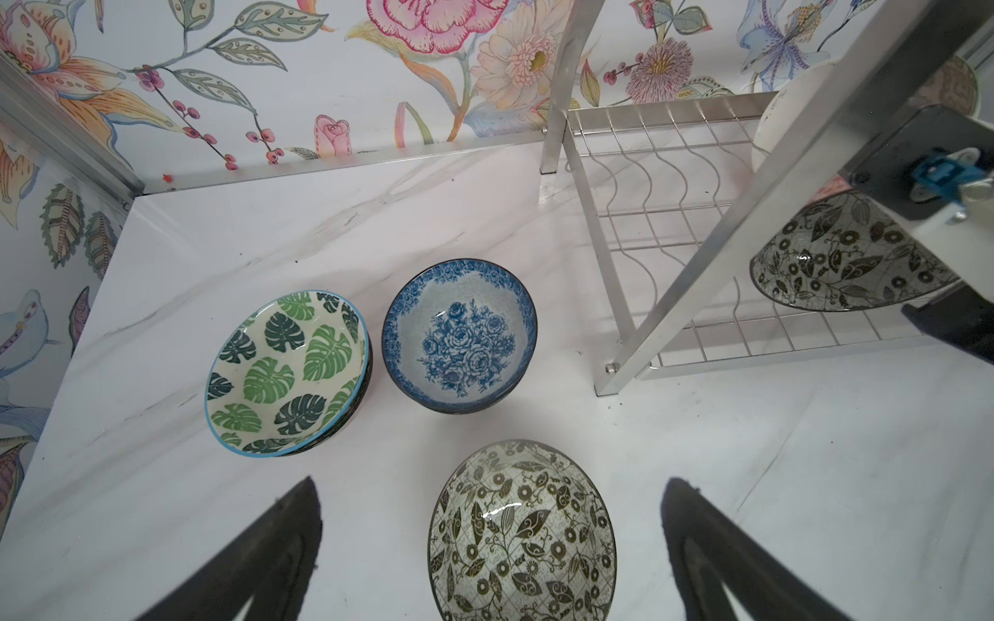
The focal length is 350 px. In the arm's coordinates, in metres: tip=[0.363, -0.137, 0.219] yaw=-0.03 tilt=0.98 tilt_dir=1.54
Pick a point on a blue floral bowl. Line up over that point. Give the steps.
Blue floral bowl: at (461, 326)
Where the gripper would land: (494, 507)
Offset right in the picture ~ -0.028 m
Offset up in the picture ~ 0.131 m
Picture right, in the arm's axes = (cos(yaw), sin(yaw)) = (cos(-0.03), sin(-0.03)) = (1.000, -0.030)
Picture up, in the arm's axes = (-sin(yaw), cos(yaw)) = (0.030, 1.000)
Move = offset right * picture right + offset up * picture up = -0.028 * (1.000, -0.030) + 0.131 * (0.030, 1.000) = (-0.024, 0.132) m
New position = tip + move = (0.363, -0.137) + (-0.024, 0.132) = (0.339, -0.005) m
Distance to move = sqrt((-0.024)**2 + 0.132**2) = 0.134 m
Already lined up (within 0.02 m)? 0.134 >= 0.02, so no
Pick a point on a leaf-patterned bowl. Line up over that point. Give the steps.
Leaf-patterned bowl: at (522, 557)
Where the gripper would land: (494, 507)
Offset right in the picture ~ 0.019 m
Offset up in the picture ~ -0.028 m
Picture right, in the arm's axes = (cos(yaw), sin(yaw)) = (cos(-0.03), sin(-0.03)) = (1.000, -0.030)
Picture up, in the arm's axes = (-sin(yaw), cos(yaw)) = (0.030, 1.000)
Move = offset right * picture right + offset up * picture up = 0.019 * (1.000, -0.030) + (-0.028) * (0.030, 1.000) = (0.018, -0.029) m
New position = tip + move = (0.363, -0.137) + (0.018, -0.029) = (0.381, -0.166) m
Distance to move = sqrt(0.018**2 + (-0.029)**2) = 0.034 m
Already lined up (within 0.02 m)? 0.034 >= 0.02, so no
